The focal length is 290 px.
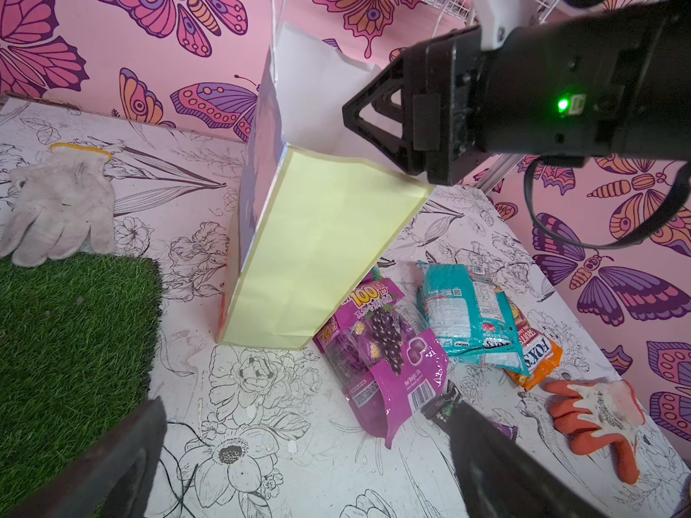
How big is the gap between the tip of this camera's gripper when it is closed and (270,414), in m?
0.269

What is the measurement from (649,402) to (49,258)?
1069 mm

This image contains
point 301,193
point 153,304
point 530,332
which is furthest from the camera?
point 530,332

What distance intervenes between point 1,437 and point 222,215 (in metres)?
0.333

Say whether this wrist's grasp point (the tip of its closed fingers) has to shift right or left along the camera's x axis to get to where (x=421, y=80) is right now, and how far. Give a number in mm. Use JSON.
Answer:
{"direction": "right", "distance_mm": 52}

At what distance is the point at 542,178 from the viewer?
2.866 ft

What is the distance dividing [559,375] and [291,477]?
534 millimetres

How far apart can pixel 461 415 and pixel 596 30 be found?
15.2 centimetres

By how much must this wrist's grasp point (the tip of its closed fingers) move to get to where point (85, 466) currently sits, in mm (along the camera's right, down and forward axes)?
(-45, -4, -34)

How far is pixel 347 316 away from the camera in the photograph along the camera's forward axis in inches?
14.62

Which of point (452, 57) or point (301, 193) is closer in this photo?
point (452, 57)

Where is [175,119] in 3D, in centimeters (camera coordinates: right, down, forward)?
(-34.1, -26.3, 53.6)

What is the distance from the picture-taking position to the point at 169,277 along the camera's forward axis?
355 millimetres

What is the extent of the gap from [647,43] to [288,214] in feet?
0.569

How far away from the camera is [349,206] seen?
0.670 ft

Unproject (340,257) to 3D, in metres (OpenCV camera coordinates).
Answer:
(-0.007, -0.001, 0.246)

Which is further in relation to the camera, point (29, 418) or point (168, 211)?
point (168, 211)

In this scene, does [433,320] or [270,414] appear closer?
[270,414]

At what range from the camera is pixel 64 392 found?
0.782 feet

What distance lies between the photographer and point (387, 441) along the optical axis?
339mm

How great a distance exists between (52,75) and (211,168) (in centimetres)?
29.1

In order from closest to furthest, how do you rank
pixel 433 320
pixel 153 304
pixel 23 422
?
pixel 23 422 < pixel 153 304 < pixel 433 320

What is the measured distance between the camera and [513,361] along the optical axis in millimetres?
486

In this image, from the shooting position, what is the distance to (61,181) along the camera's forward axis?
0.342 m

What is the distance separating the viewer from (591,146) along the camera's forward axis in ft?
0.474

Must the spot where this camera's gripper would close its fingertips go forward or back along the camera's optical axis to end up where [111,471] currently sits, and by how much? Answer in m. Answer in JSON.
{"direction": "back", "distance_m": 0.030}

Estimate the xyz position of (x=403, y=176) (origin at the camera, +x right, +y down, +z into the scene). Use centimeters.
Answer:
(3.7, -5.2, 20.0)
